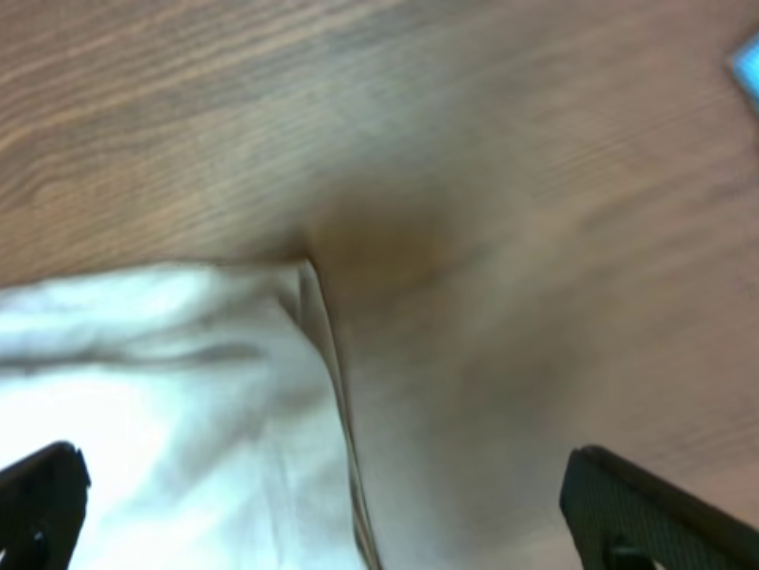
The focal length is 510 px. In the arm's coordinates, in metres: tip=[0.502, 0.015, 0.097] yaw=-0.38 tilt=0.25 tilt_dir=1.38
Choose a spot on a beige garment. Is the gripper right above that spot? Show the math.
Beige garment: at (162, 363)
Where the gripper would land: (338, 325)
Gap right in the image ≈ -0.071 m
Gap up in the image ≈ -0.016 m
Image right, in the arm's axes = (cos(yaw), sin(yaw)) = (cos(-0.38), sin(-0.38)) = (0.929, -0.371)
Image up, in the arm's axes = (-sin(yaw), cos(yaw)) = (0.371, 0.929)
Move = gap right * image right + gap up * image up = -0.071 * (0.929, -0.371) + (-0.016) * (0.371, 0.929) = (-0.072, 0.011) m
Target = tip + move = (0.502, 0.015) + (-0.072, 0.011) = (0.430, 0.026) m
Distance to move = sqrt((-0.072)^2 + 0.011^2) = 0.073 m
Lined up (within 0.02 m)? 0.073 >= 0.02, so no
